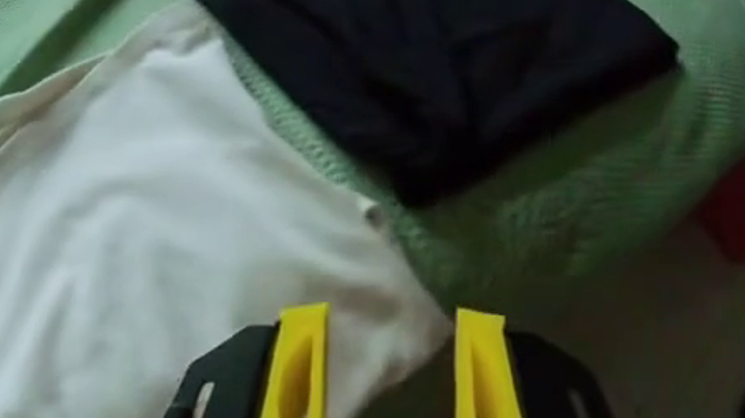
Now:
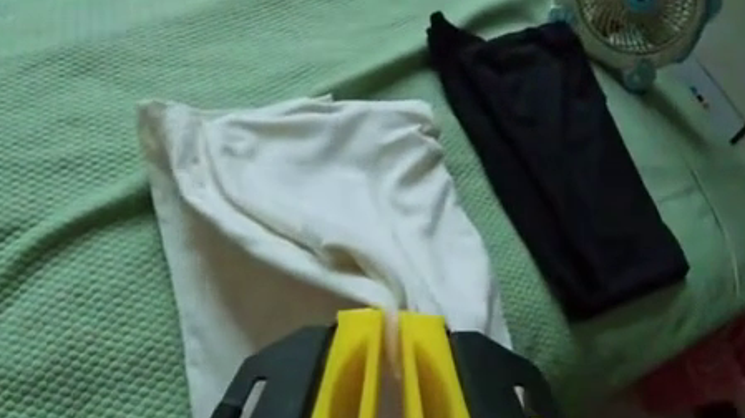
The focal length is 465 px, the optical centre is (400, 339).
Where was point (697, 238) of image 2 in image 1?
[680, 3]
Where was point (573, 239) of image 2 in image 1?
[375, 69]
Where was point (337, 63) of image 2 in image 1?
[36, 33]
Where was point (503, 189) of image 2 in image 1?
[258, 53]
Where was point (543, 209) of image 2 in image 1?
[324, 48]
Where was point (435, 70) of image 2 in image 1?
out of view
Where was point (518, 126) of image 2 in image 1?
out of view
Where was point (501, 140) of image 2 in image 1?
out of view
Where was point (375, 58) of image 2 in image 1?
out of view
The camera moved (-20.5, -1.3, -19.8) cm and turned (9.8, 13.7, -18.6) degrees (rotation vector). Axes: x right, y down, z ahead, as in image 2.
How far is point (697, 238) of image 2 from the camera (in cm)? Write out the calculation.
Match in image 1: (680, 3)
Lens distortion: too large to triangulate
Depth by eye ≈ 64.6 cm
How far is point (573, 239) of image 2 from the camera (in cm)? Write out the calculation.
Match in image 1: (375, 69)
Lens distortion: too large to triangulate
Depth by eye ≈ 45.0 cm
